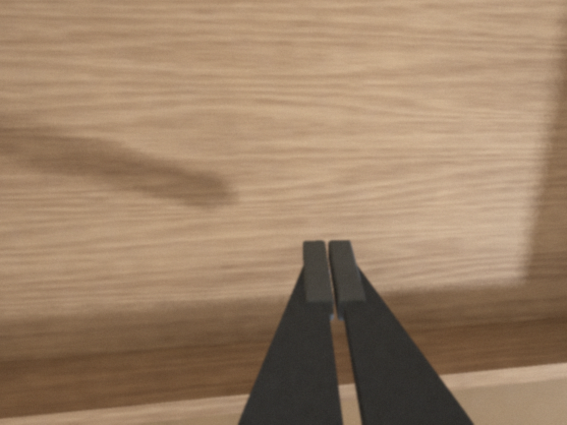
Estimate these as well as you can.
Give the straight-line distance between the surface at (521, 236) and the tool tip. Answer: The surface at (521, 236) is 0.086 metres away.
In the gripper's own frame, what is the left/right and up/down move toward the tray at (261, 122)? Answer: Slide 0.021 metres left and 0.036 metres up.
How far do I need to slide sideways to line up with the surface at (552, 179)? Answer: Something like 0.090 metres right.
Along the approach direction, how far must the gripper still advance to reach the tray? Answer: Estimated 0.020 metres.
